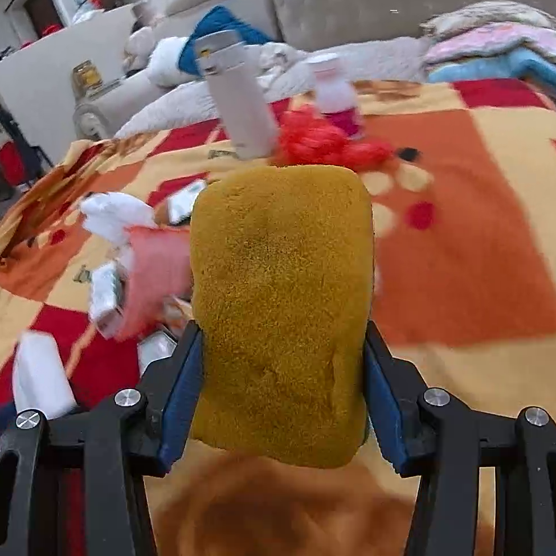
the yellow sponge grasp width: 5.8 cm
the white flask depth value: 40.0 cm
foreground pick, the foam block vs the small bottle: the foam block
